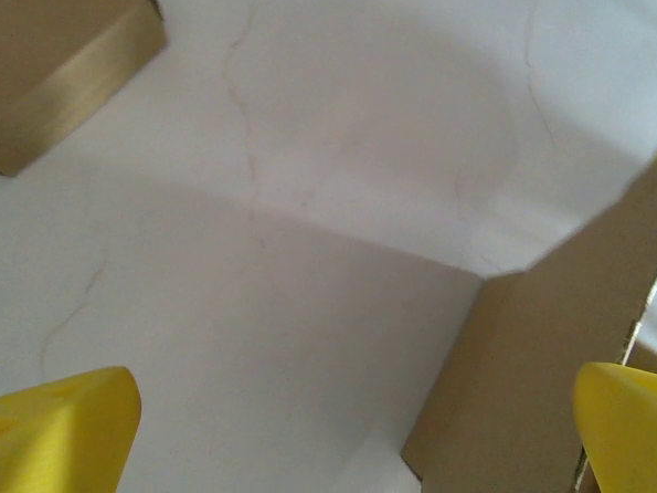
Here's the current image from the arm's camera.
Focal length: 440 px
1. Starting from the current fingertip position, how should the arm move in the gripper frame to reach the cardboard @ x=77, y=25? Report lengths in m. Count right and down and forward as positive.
(-0.173, -0.069, +0.228)
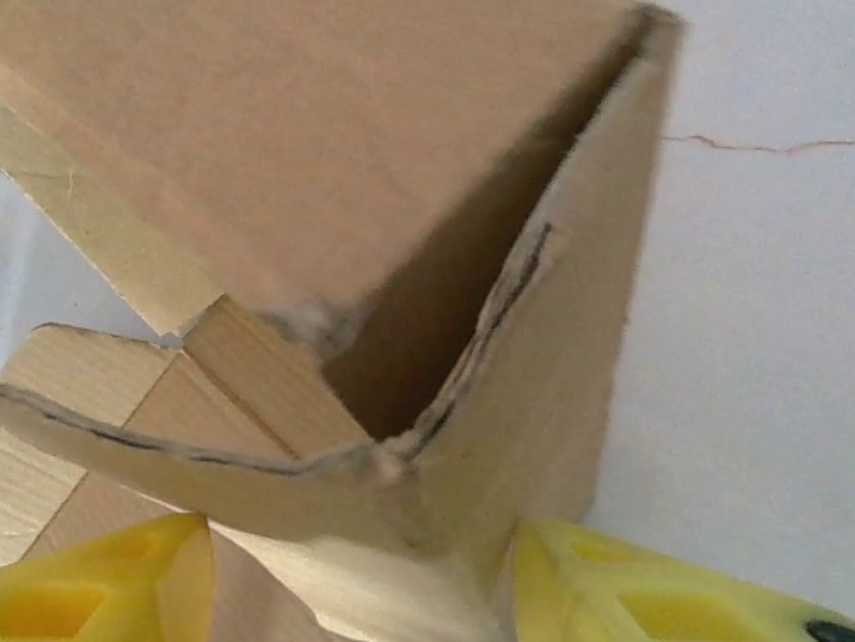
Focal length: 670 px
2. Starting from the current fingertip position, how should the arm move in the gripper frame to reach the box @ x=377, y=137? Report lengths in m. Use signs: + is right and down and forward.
(+0.001, -0.057, -0.001)
